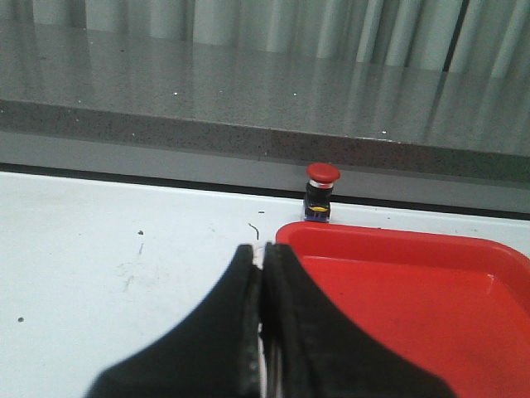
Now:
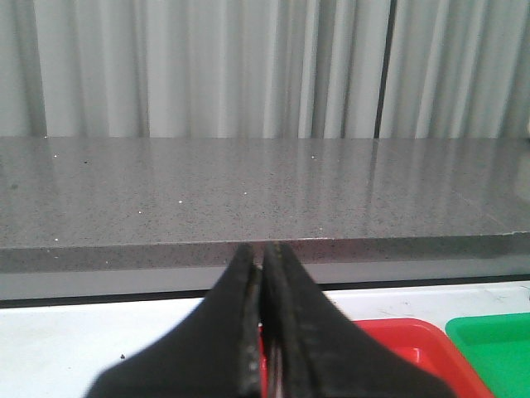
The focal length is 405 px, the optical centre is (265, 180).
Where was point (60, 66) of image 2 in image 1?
out of view
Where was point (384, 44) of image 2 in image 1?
out of view
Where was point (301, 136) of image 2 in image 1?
[359, 60]
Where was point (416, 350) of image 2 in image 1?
[491, 276]
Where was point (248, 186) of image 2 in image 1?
[298, 89]
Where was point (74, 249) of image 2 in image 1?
[98, 113]
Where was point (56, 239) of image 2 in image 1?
[79, 101]
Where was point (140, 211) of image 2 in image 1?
[175, 93]
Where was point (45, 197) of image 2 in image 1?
[74, 69]
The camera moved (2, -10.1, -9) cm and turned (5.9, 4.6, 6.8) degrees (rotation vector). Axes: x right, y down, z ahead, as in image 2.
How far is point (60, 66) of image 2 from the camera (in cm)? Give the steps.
In image 1: out of view, so can't triangulate
Depth by eye ≈ 108.9 cm
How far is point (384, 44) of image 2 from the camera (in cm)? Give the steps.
In image 1: out of view, so can't triangulate
Depth by eye ≈ 117.7 cm
